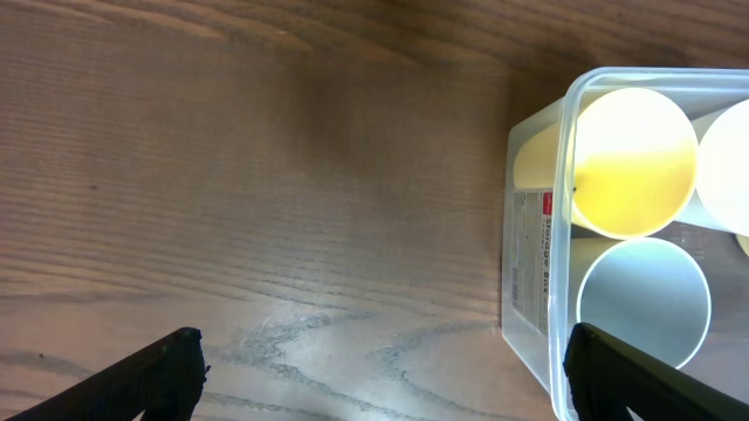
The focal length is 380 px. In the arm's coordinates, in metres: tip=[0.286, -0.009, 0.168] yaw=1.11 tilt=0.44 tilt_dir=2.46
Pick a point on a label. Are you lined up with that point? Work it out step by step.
Label: at (529, 250)
Going straight down, the gripper lands at: (350, 252)
Error right in the image ≈ 0.107 m
Error up in the image ≈ 0.007 m
Image right, in the arm's axes = (cos(yaw), sin(yaw)) = (cos(1.11), sin(1.11)) = (0.445, 0.896)
Image up, in the arm's axes = (-sin(yaw), cos(yaw)) = (-0.896, 0.445)
Move = error right × image right + error up × image up = 0.107 × (0.445, 0.896) + 0.007 × (-0.896, 0.445) = (0.041, 0.099) m
New position = tip + move = (0.286, -0.009) + (0.041, 0.099) = (0.327, 0.090) m
Length of the move = √(0.041² + 0.099²) = 0.107 m
Lined up (within 0.02 m)? 0.107 ≥ 0.02, so no
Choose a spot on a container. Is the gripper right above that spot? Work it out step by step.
Container: at (706, 89)
Going straight down, the gripper lands at: (350, 252)
Error right in the image ≈ 0.181 m
Error up in the image ≈ 0.097 m
Image right, in the arm's axes = (cos(yaw), sin(yaw)) = (cos(1.11), sin(1.11)) = (0.445, 0.896)
Image up, in the arm's axes = (-sin(yaw), cos(yaw)) = (-0.896, 0.445)
Move = error right × image right + error up × image up = 0.181 × (0.445, 0.896) + 0.097 × (-0.896, 0.445) = (-0.006, 0.205) m
New position = tip + move = (0.286, -0.009) + (-0.006, 0.205) = (0.280, 0.196) m
Length of the move = √((-0.006)² + 0.205²) = 0.205 m
Lined up (within 0.02 m)? 0.205 ≥ 0.02, so no
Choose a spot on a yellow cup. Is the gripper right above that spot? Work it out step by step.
Yellow cup: at (636, 138)
Going straight down, the gripper lands at: (350, 252)
Error right in the image ≈ 0.162 m
Error up in the image ≈ 0.074 m
Image right, in the arm's axes = (cos(yaw), sin(yaw)) = (cos(1.11), sin(1.11)) = (0.445, 0.896)
Image up, in the arm's axes = (-sin(yaw), cos(yaw)) = (-0.896, 0.445)
Move = error right × image right + error up × image up = 0.162 × (0.445, 0.896) + 0.074 × (-0.896, 0.445) = (0.006, 0.178) m
New position = tip + move = (0.286, -0.009) + (0.006, 0.178) = (0.292, 0.169) m
Length of the move = √(0.006² + 0.178²) = 0.178 m
Lined up (within 0.02 m)? 0.178 ≥ 0.02, so no
